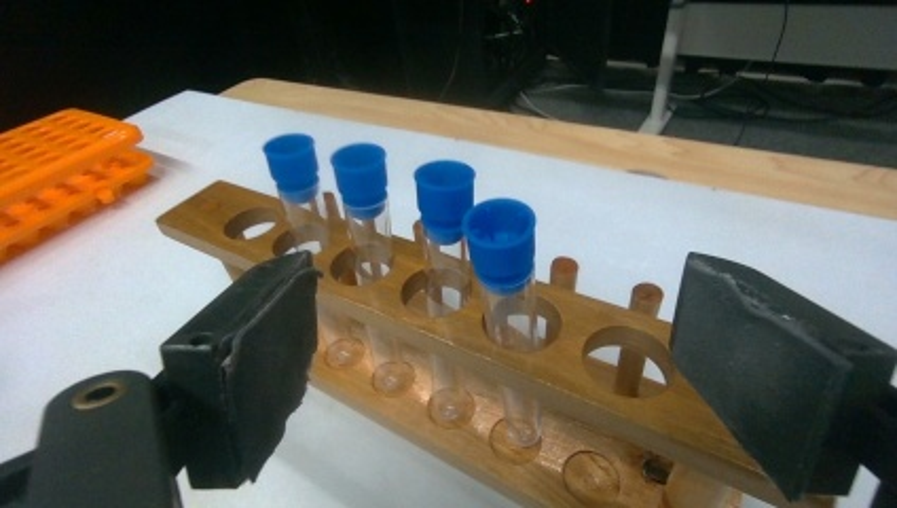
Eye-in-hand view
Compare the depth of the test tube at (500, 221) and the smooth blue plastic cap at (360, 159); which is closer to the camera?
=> test tube
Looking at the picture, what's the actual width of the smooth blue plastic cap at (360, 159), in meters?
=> 0.014
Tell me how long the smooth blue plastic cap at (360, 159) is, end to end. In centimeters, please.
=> 2.2
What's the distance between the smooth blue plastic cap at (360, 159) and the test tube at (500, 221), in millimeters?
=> 51
